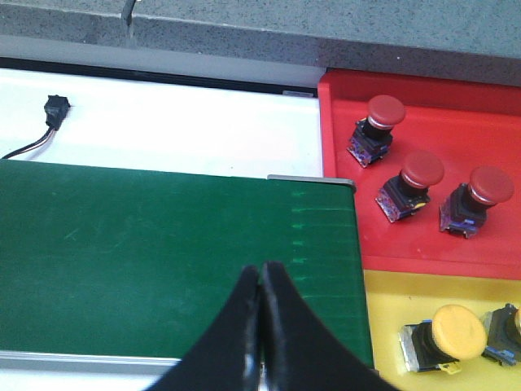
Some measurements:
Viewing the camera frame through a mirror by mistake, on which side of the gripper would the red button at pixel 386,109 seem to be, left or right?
Left
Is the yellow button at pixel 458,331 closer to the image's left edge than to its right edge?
No
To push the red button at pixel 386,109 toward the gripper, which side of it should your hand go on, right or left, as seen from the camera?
Right
